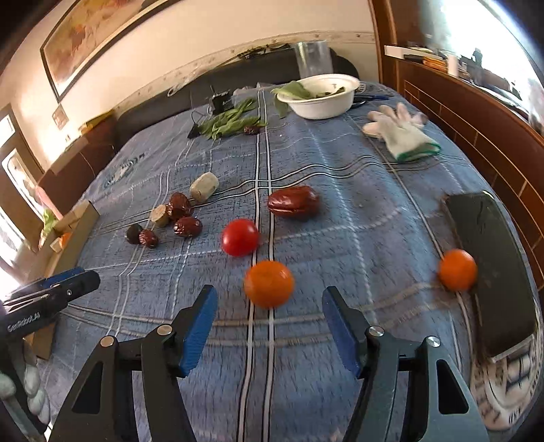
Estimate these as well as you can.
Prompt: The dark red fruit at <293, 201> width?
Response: about 1 inch

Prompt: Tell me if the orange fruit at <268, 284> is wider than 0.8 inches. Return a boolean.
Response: true

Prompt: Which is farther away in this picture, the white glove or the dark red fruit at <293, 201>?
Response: the white glove

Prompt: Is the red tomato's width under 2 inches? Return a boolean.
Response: true

